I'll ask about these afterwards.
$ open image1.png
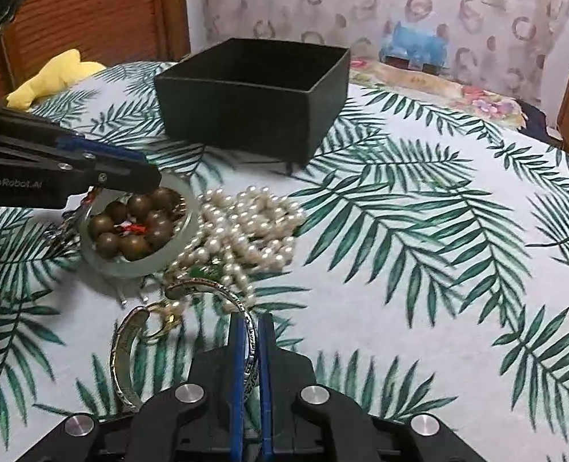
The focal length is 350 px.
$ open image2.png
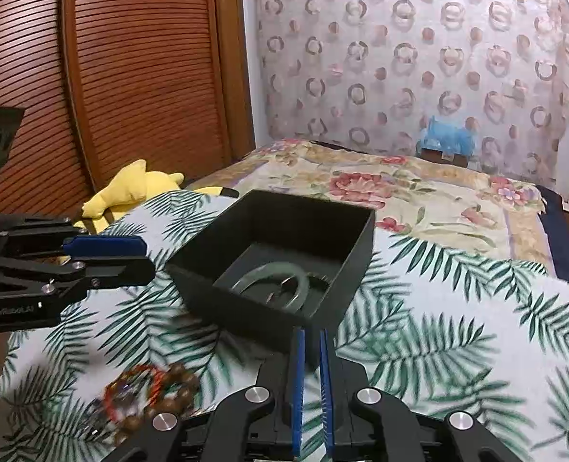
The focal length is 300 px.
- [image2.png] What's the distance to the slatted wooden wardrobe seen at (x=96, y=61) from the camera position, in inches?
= 28.3
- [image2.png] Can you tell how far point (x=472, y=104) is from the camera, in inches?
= 59.4
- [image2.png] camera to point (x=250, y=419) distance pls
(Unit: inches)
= 2.6
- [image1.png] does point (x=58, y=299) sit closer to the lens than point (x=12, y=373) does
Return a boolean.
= False
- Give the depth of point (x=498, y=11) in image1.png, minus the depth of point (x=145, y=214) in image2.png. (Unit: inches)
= 38.4
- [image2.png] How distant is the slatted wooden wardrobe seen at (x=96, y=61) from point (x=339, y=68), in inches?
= 62.8
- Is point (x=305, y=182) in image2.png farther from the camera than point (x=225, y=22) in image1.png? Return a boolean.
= False
